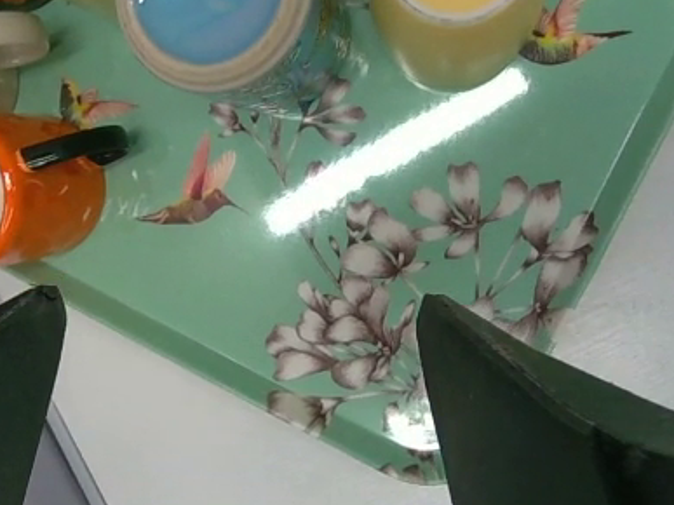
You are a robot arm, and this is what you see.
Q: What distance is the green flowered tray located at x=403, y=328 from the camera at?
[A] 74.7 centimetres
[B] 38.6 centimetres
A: [B]
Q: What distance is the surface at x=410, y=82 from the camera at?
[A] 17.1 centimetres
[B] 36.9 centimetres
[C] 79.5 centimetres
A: [B]
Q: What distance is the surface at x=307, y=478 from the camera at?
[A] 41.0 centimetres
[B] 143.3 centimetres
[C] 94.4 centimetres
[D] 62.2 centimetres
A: [A]
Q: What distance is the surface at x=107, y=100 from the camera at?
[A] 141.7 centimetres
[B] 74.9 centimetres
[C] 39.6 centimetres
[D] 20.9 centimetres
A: [C]
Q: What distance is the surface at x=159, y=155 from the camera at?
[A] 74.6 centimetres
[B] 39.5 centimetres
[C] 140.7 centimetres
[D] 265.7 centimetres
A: [B]
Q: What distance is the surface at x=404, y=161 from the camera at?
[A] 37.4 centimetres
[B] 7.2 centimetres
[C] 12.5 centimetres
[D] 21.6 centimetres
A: [A]
